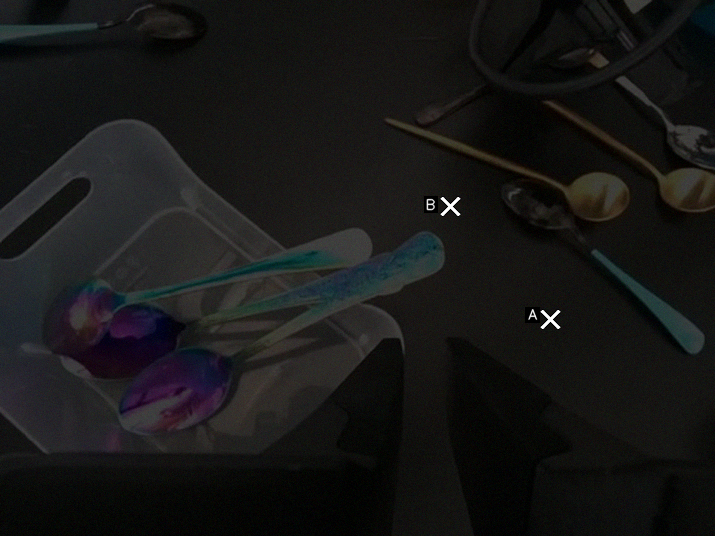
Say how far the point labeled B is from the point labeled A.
Straight line: 101 mm.
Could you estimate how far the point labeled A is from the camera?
Approximately 311 mm.
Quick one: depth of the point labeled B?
Looks like 332 mm.
